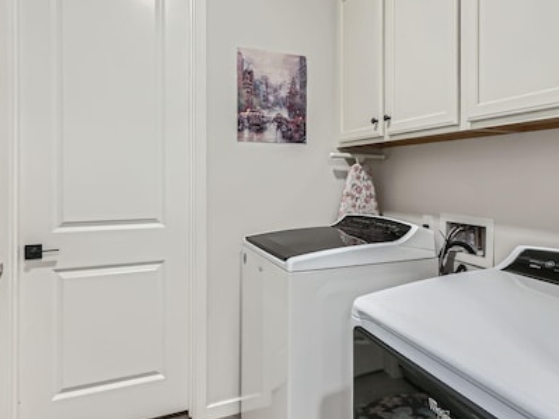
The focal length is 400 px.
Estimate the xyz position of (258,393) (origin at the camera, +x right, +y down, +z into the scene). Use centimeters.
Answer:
(-8, 77, 174)

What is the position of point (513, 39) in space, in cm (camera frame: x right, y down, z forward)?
(69, -50, 107)

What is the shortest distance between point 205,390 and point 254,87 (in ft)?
5.06

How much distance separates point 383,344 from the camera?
98 cm

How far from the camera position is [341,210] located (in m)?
2.12

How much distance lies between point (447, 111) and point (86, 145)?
1.58 meters

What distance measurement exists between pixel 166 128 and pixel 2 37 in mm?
718

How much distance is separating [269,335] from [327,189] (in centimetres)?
92

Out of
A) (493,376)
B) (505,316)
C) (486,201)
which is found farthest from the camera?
(486,201)

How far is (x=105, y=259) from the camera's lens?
6.40ft

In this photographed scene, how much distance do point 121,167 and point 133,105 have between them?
11.8 inches

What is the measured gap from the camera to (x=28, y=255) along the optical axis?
184 centimetres

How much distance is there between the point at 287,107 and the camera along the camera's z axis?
6.93 feet

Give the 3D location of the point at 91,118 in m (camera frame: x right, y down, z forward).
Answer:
(-0.85, -0.43, 1.88)

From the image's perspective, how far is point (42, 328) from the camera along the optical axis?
1.90 meters

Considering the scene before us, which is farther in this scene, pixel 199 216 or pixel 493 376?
pixel 199 216

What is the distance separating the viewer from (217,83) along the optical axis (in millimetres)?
1992

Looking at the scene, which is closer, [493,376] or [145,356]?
[493,376]

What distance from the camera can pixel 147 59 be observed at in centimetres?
193

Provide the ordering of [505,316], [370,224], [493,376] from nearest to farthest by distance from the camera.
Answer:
1. [493,376]
2. [505,316]
3. [370,224]

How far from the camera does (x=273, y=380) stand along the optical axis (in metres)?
1.56

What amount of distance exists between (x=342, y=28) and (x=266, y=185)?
95 cm
